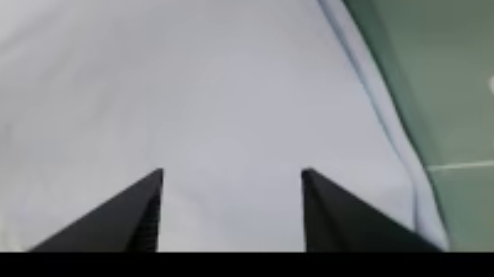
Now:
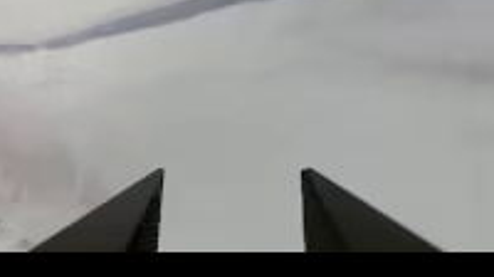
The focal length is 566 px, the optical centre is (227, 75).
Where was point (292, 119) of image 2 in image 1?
[164, 75]
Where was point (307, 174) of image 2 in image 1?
on the gripper
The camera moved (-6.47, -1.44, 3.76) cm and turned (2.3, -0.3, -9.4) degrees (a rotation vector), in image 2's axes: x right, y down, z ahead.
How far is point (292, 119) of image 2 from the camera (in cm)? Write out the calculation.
Same point in image 1: (164, 75)
Lens distortion: small
With the camera's turn undone = (164, 75) rotated by (-2.3, 0.3, 9.4) degrees = (166, 88)
Parallax in x = 166 - 292 = -126 px
Pixels from centre = 166 - 227 = -61 px
Depth = (focal length * move right - pixels from centre * move ahead) / parallax = (566 * (-6.47) - (-61) * 3.76) / (-126) = (-3662.02 - (-229.36)) / (-126) = -3432.66 / (-126) = 27.2 cm
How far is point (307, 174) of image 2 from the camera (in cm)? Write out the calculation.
Same point in image 1: it moves with the camera, so can't triangulate
Depth ≈ 19.1 cm
